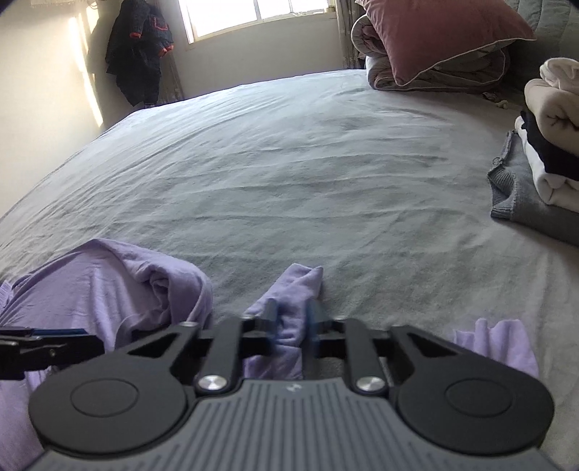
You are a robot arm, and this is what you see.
The distance from the camera to the dark jacket at pixel x=139, y=50 is one thousand six hundred sixty millimetres.
The distance between the lens and the surface at x=497, y=350 is one hundred sixteen millimetres.
From the lens, the lilac garment at pixel x=285, y=290 is about one hundred sixty-three millimetres away.
Seen from the camera, the surface at x=236, y=135 lies at a depth of five hundred eighteen millimetres.
The surface at x=149, y=53 has a depth from the camera of one thousand seven hundred thirty-seven millimetres.
In terms of distance to the camera, between the surface at x=439, y=168 and the surface at x=382, y=137 the larger belongs to the surface at x=382, y=137.
